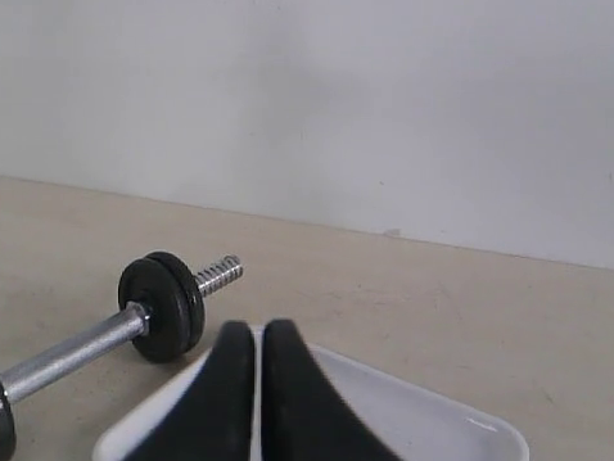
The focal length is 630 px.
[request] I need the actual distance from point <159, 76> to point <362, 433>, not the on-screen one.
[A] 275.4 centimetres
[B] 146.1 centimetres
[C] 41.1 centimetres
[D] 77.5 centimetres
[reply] D
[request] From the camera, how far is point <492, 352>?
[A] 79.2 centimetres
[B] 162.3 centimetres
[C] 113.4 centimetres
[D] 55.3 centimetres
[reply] D
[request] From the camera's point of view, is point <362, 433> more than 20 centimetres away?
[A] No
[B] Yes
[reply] A
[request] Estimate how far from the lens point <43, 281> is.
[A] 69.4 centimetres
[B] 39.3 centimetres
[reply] A
